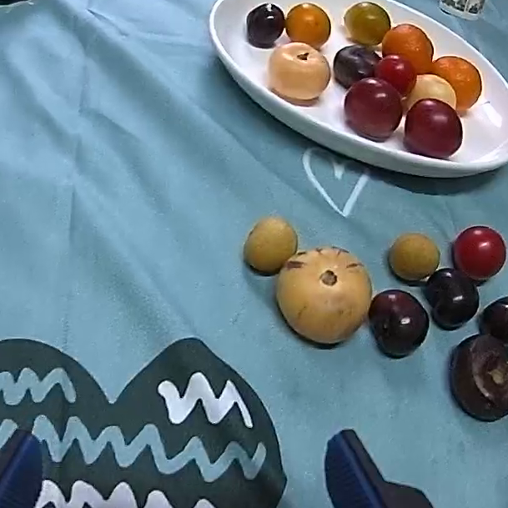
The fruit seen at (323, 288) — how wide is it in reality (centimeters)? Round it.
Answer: 4cm.
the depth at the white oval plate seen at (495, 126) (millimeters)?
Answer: 329mm.
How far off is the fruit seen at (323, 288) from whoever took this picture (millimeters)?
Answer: 219mm.
